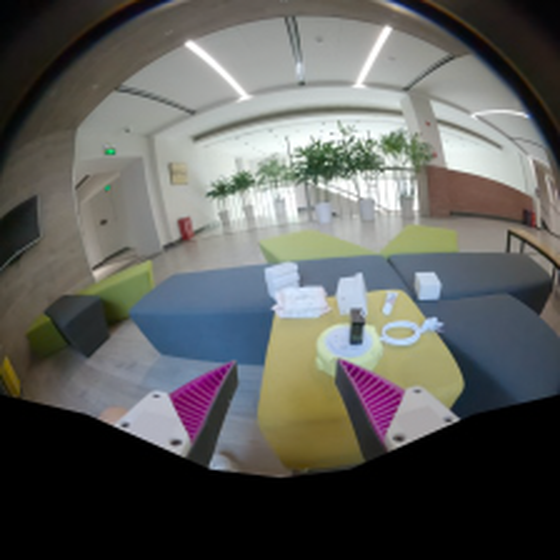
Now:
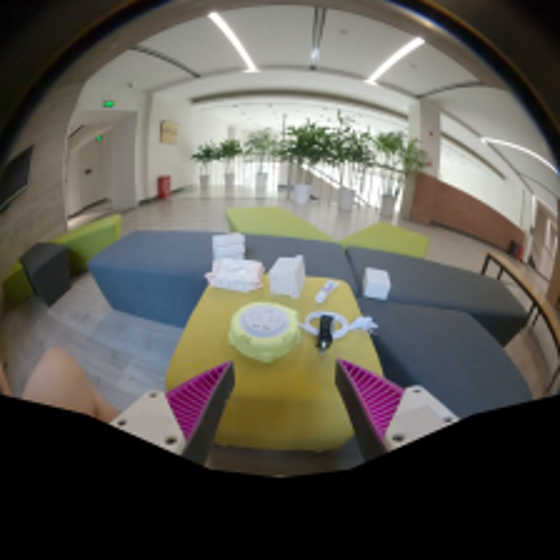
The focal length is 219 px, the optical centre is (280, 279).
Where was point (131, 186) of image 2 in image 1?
[152, 231]
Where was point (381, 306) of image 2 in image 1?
[437, 305]
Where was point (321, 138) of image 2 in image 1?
[329, 154]
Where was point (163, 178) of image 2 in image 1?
[183, 220]
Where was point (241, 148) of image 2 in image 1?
[253, 178]
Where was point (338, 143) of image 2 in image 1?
[347, 155]
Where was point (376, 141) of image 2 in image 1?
[380, 144]
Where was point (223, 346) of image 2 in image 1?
[313, 372]
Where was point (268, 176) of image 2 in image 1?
[286, 201]
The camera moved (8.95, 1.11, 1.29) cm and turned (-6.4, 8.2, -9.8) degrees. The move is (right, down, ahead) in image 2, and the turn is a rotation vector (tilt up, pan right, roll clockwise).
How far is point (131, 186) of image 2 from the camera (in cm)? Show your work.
In image 1: (152, 231)
Lens distortion: too large to triangulate
Estimated depth ≈ 365.0 cm
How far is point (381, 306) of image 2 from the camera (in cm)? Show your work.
In image 1: (437, 305)
Lens distortion: too large to triangulate
Estimated depth ≈ 63.5 cm
